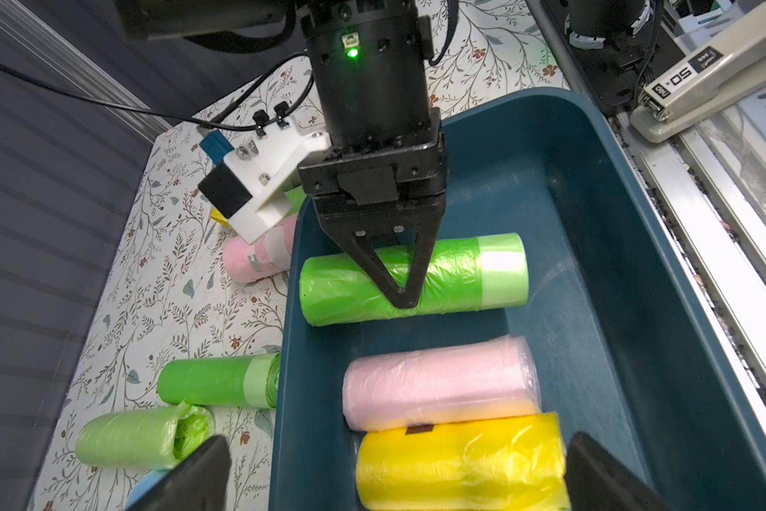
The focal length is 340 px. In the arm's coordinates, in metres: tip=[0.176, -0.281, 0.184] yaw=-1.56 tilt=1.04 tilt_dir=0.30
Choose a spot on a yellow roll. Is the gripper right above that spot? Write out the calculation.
Yellow roll: pixel (491, 464)
Where the gripper would land: (488, 454)
Gap right in the image ≈ 0.002 m
Gap up in the image ≈ -0.005 m
Image right, in the arm's axes = (cos(yaw), sin(yaw)) = (cos(-1.56), sin(-1.56)) = (0.011, -1.000)
Image up, in the arm's axes = (-sin(yaw), cos(yaw)) = (1.000, 0.011)
Move = gap right × image right + gap up × image up = 0.002 × (0.011, -1.000) + (-0.005) × (1.000, 0.011) = (-0.005, -0.002) m
New position = tip + move = (0.176, -0.281) + (-0.005, -0.002) = (0.171, -0.283) m
Distance to move = √((-0.005)² + (-0.002)²) = 0.005 m
Lined up (within 0.02 m)? 0.005 < 0.02, so yes
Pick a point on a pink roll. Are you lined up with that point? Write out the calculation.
Pink roll: pixel (463, 382)
Where the gripper would land: (488, 454)
Gap right in the image ≈ -0.009 m
Gap up in the image ≈ 0.036 m
Image right, in the arm's axes = (cos(yaw), sin(yaw)) = (cos(-1.56), sin(-1.56)) = (0.011, -1.000)
Image up, in the arm's axes = (-sin(yaw), cos(yaw)) = (1.000, 0.011)
Move = gap right × image right + gap up × image up = -0.009 × (0.011, -1.000) + 0.036 × (1.000, 0.011) = (0.036, 0.009) m
New position = tip + move = (0.176, -0.281) + (0.036, 0.009) = (0.212, -0.272) m
Distance to move = √(0.036² + 0.009²) = 0.037 m
Lined up (within 0.02 m)? 0.037 ≥ 0.02, so no
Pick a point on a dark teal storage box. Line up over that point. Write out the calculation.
Dark teal storage box: pixel (639, 382)
Where the gripper would land: (488, 454)
Gap right in the image ≈ 0.088 m
Gap up in the image ≈ 0.036 m
Image right, in the arm's axes = (cos(yaw), sin(yaw)) = (cos(-1.56), sin(-1.56)) = (0.011, -1.000)
Image up, in the arm's axes = (-sin(yaw), cos(yaw)) = (1.000, 0.011)
Move = gap right × image right + gap up × image up = 0.088 × (0.011, -1.000) + 0.036 × (1.000, 0.011) = (0.037, -0.088) m
New position = tip + move = (0.176, -0.281) + (0.037, -0.088) = (0.213, -0.369) m
Distance to move = √(0.037² + (-0.088)²) = 0.095 m
Lined up to begin with (within 0.02 m)? 0.095 ≥ 0.02, so no
